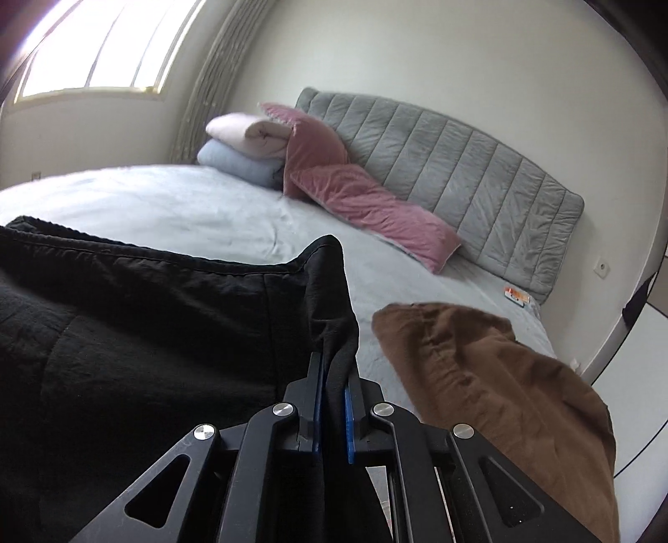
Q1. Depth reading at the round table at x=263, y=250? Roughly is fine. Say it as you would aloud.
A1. No round table in this image.

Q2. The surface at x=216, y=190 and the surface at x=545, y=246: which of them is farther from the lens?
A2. The surface at x=545, y=246.

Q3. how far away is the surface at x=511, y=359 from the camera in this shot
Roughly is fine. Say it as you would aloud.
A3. Thirty centimetres.

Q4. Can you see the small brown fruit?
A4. Nope.

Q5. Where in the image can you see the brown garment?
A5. x=501, y=384

